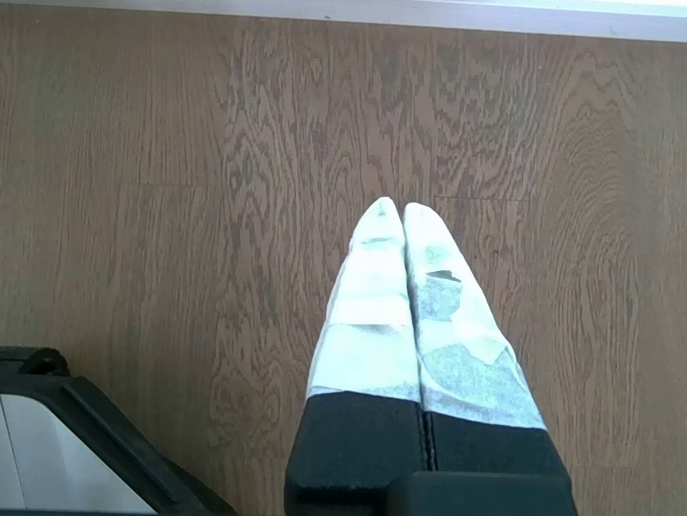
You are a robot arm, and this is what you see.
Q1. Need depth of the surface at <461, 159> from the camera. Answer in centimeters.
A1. 65.8 centimetres

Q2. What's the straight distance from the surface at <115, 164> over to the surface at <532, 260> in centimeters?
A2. 53.1 centimetres

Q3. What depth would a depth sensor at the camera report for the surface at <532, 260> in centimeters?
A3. 65.0 centimetres

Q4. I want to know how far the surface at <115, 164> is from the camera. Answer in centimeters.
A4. 65.3 centimetres

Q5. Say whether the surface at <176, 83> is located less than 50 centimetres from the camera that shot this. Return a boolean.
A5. false

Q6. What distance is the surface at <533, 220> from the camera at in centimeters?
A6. 65.4 centimetres

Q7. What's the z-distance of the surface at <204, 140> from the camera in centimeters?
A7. 65.7 centimetres

